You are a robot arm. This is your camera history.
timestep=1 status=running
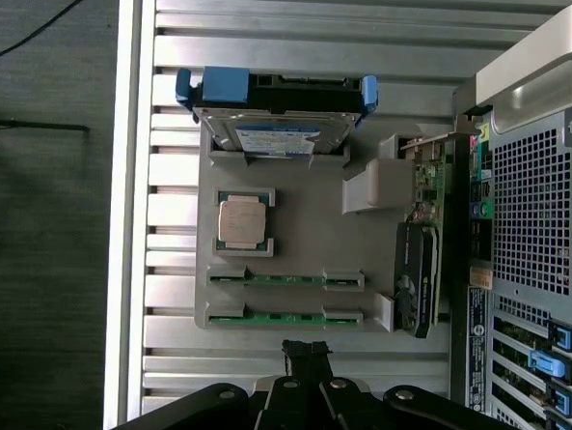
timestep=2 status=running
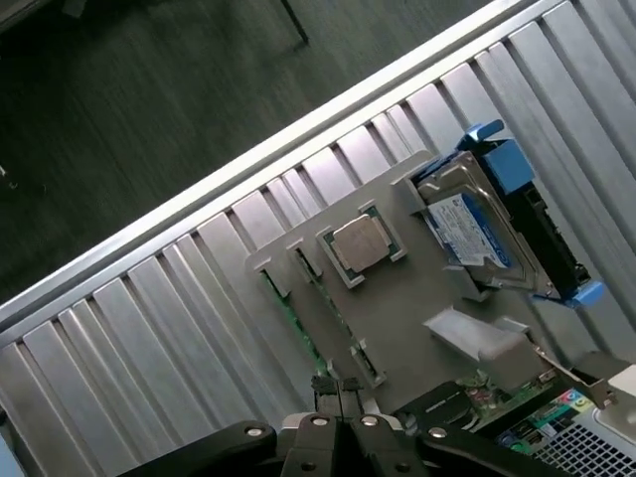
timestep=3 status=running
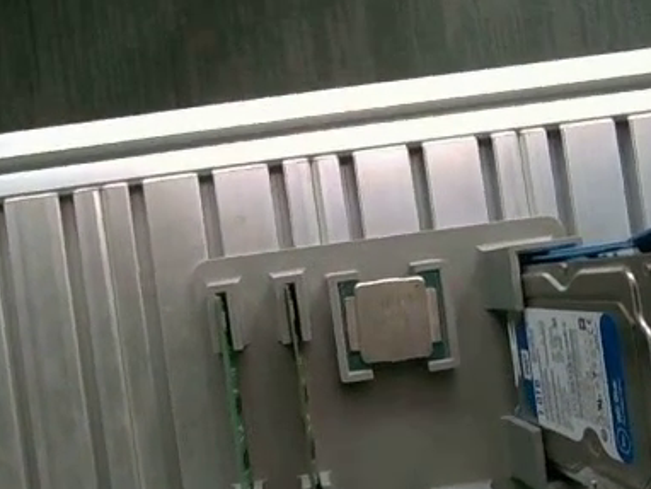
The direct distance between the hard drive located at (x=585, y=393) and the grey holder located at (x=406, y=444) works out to 11.1 centimeters.
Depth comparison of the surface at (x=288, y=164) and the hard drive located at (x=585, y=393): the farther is the surface at (x=288, y=164).
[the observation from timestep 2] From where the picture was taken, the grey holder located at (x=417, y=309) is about 36.9 centimeters away.
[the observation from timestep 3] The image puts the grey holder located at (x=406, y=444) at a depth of 36.9 centimeters.
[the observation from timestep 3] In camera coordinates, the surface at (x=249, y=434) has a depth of 36.2 centimeters.
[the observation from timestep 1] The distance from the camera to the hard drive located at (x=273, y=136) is 28.0 centimeters.
